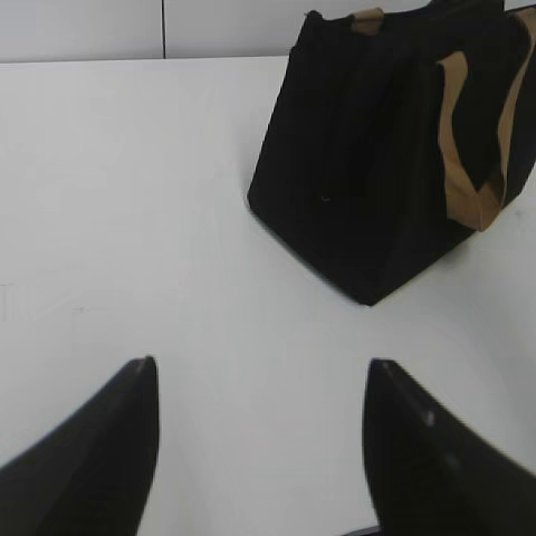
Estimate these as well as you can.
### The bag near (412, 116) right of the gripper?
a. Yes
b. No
a

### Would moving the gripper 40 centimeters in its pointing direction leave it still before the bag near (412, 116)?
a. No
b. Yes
a

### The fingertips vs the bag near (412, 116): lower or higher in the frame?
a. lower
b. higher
a

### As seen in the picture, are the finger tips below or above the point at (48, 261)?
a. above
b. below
b

